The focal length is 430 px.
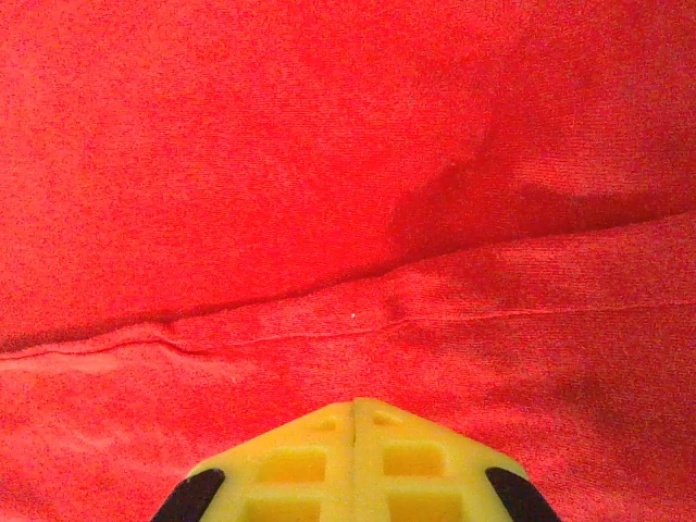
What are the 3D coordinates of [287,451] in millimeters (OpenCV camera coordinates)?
(-10, 32, 71)

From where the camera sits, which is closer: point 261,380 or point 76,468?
point 261,380

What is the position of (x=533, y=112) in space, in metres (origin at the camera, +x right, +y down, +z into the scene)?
(0.041, -0.034, 0.095)

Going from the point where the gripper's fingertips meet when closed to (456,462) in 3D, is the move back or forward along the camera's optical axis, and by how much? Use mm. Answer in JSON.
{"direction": "back", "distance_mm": 28}

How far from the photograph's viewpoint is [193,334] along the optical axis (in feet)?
0.499

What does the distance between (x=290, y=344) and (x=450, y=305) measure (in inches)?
2.07

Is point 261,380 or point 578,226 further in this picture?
point 261,380

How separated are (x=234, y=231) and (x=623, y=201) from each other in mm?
108

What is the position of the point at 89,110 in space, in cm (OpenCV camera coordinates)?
(-10.2, -5.9, 16.5)

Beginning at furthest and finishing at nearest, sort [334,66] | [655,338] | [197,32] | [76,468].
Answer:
[76,468]
[197,32]
[334,66]
[655,338]

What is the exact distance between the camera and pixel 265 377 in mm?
139

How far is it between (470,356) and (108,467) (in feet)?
0.571

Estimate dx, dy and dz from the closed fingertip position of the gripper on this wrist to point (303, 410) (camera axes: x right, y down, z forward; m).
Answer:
(-0.015, 0.012, 0.041)

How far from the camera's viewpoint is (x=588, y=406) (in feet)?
0.321

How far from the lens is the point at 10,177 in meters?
0.197

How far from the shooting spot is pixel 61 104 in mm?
173

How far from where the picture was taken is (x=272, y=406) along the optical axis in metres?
0.140

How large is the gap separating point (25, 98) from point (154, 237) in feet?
0.320

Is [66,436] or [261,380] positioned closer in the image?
[261,380]

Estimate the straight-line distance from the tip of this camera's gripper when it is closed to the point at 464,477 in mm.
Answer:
36

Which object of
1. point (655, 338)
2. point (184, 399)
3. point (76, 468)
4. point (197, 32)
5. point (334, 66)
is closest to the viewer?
point (655, 338)

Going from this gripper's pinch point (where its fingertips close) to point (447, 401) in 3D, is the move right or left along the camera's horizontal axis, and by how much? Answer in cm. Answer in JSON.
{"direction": "right", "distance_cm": 2.5}

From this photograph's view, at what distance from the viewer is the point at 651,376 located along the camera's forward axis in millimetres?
92

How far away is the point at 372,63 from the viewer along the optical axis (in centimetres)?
11.0

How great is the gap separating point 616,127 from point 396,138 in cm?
4.9

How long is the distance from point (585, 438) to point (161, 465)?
6.17 inches

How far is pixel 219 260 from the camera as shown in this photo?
143mm
